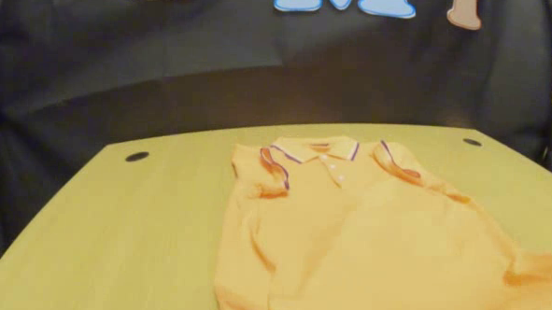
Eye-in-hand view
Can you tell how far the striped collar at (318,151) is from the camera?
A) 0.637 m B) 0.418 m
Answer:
A) 0.637 m
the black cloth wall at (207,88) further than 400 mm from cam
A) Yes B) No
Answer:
A) Yes
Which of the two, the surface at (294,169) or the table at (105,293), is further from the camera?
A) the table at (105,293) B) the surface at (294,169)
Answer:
B) the surface at (294,169)
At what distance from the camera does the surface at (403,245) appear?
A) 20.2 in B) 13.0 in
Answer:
B) 13.0 in
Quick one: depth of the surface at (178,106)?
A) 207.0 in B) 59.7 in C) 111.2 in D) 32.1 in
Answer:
D) 32.1 in
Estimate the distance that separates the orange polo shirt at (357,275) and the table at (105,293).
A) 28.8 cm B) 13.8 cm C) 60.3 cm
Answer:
A) 28.8 cm
